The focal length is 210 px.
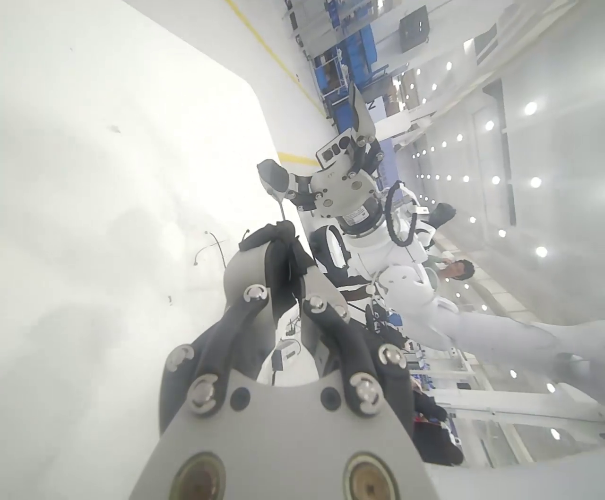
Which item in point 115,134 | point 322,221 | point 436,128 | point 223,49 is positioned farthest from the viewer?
point 436,128

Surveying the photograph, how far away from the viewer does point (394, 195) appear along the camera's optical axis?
0.242 m

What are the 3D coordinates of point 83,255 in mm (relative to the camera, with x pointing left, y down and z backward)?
(191, 7, -194)

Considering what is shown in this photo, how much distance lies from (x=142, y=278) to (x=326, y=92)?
588.5cm

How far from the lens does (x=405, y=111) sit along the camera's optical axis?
16.755 ft

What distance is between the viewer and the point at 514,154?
4.132 metres

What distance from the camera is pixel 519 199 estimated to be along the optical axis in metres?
4.219

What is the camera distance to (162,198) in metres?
0.278

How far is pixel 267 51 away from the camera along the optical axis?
2.710 m

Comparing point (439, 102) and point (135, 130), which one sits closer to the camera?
point (135, 130)

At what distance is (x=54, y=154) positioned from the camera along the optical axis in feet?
0.631

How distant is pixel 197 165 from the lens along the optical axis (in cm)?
34.7

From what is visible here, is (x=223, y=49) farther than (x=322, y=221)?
No

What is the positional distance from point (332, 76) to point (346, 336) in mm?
5958

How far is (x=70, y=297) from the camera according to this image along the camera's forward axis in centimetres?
18.0

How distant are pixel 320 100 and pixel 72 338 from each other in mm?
5826

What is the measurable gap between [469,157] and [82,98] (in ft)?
22.490

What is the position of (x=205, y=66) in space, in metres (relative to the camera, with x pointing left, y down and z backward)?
(0.169, -0.360, -0.419)

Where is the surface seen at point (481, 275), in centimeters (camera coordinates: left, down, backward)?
(-436.2, 61.6, -483.3)

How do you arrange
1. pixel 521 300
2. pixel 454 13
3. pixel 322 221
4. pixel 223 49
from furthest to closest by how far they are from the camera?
pixel 521 300
pixel 454 13
pixel 322 221
pixel 223 49

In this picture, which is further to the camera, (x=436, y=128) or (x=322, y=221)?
(x=436, y=128)

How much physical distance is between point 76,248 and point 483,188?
6.881 metres

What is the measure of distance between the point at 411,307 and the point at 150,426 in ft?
1.281
